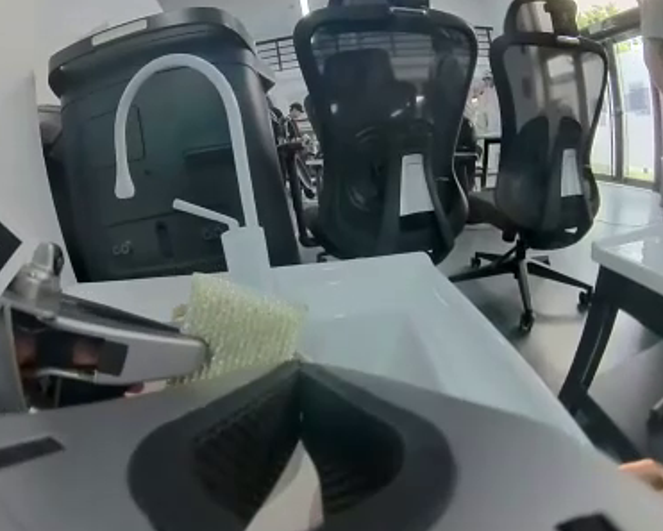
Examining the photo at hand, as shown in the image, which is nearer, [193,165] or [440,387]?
[440,387]

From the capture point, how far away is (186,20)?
353mm

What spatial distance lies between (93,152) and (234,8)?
559.4 centimetres

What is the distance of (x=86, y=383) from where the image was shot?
113mm

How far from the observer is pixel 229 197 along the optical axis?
1.777ft

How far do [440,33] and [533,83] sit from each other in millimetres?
385

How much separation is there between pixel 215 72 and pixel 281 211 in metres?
0.391

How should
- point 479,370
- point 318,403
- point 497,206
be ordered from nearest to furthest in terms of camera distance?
point 318,403
point 479,370
point 497,206

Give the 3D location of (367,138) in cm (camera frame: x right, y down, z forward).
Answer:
(9.6, -32.5, 64.8)

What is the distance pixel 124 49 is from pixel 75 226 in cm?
42.5

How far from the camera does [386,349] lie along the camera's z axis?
1.104 feet

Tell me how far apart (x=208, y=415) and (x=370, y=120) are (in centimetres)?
70.3

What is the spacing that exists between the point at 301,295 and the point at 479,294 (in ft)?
3.556

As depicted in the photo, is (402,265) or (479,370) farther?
(402,265)

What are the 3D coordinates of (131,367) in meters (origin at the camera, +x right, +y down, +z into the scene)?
(-0.110, 0.060, 0.126)

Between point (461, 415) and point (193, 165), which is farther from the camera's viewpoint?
point (193, 165)

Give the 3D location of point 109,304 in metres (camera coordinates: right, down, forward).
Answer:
(-0.379, 0.078, 0.383)

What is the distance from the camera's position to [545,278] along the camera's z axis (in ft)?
3.576

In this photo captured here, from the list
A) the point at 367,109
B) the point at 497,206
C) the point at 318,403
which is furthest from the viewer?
the point at 497,206

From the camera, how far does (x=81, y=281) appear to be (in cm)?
52.5

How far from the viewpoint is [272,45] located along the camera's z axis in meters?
4.077

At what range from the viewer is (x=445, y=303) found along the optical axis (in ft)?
1.006

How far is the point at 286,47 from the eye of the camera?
13.542 ft
